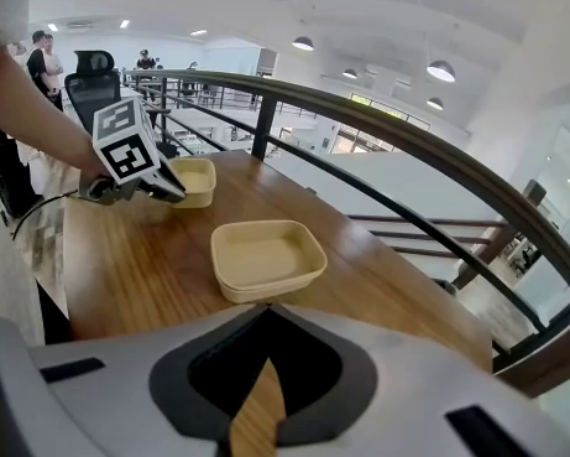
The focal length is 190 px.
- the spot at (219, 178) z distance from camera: 0.486 m
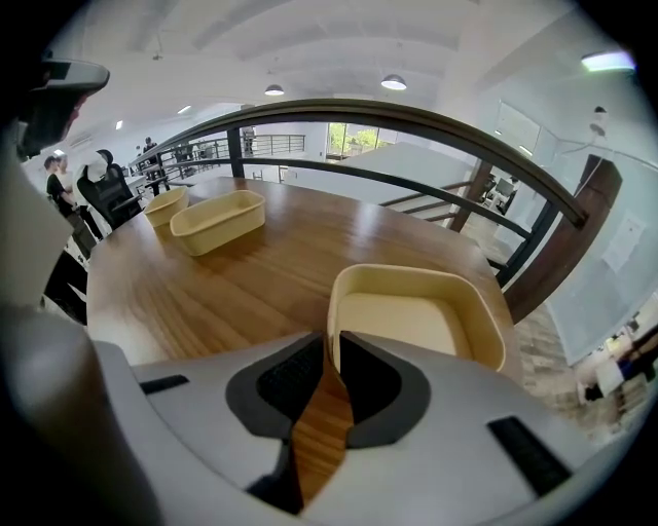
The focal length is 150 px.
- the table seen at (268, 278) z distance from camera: 0.188 m
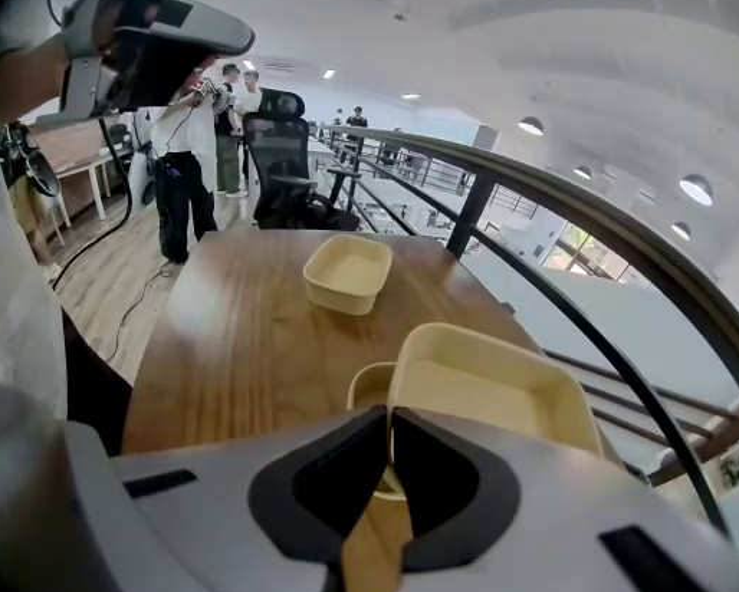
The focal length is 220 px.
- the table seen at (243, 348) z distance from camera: 0.238 m
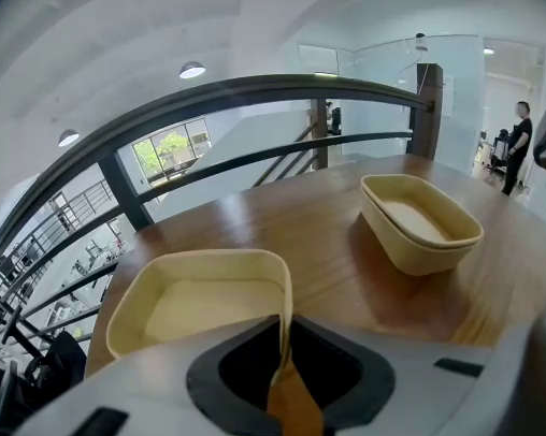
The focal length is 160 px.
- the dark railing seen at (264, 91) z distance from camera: 0.423 m
